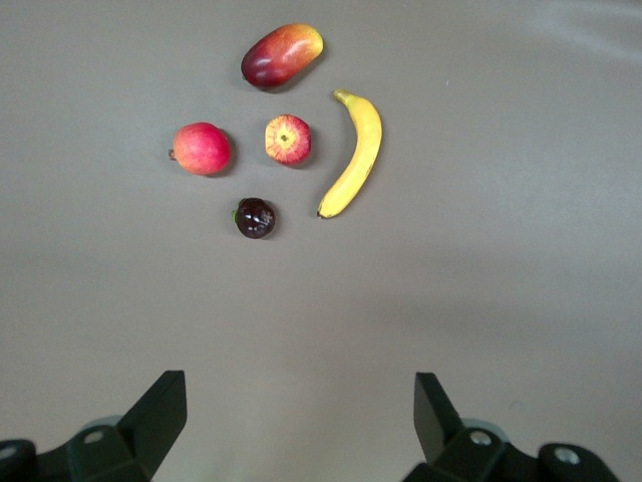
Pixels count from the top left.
Please compute the straight-line distance between the apple at (288, 141) and the banana at (366, 119). Report lengths in centimetres. Roughly is fine. Spell it out.
Answer: Twelve centimetres
What depth would a depth sensor at the camera report for the banana, in centimetres? Roughly is fine. Spell it out.
Answer: Fifty-six centimetres
Teleop here, how wide is the apple at (288, 141) so I can set the jaws, in centimetres? Roughly is fine. Spell it out.
Answer: Six centimetres
